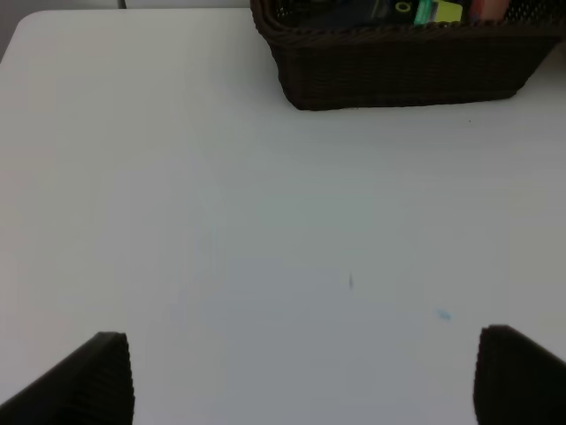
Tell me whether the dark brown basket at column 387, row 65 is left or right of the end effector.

It's right for the dark brown basket at column 387, row 65.

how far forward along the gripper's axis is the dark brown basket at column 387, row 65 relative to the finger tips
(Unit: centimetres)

Something like 39.6 centimetres.

